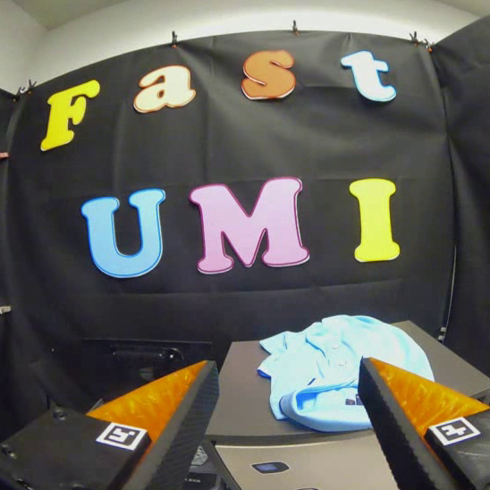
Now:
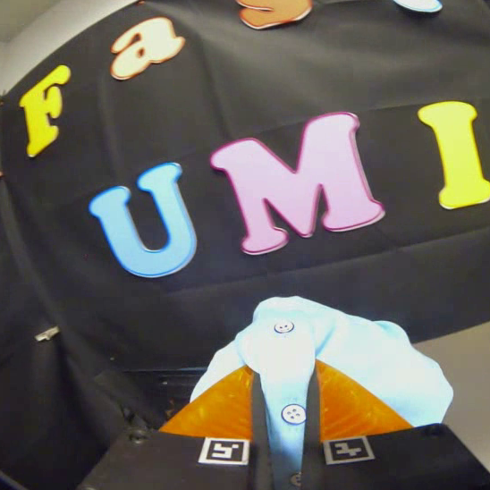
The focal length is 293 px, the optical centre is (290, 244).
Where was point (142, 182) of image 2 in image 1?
[132, 199]
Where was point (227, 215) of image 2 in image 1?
[192, 239]
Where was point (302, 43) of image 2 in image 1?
[279, 117]
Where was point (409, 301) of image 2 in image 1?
hidden
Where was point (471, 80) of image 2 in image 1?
[400, 162]
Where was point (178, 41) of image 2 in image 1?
[191, 93]
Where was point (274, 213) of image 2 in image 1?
[227, 244]
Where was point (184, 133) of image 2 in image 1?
[175, 168]
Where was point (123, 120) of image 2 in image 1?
[131, 144]
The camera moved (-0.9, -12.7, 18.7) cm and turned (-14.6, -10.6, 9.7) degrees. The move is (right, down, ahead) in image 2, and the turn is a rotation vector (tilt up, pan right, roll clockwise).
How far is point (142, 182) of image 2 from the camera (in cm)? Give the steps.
In image 1: (132, 199)
Lens distortion: too large to triangulate
Depth by eye ≈ 68.2 cm
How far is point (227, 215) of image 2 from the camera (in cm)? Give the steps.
In image 1: (192, 239)
Lens distortion: too large to triangulate
Depth by eye ≈ 69.2 cm
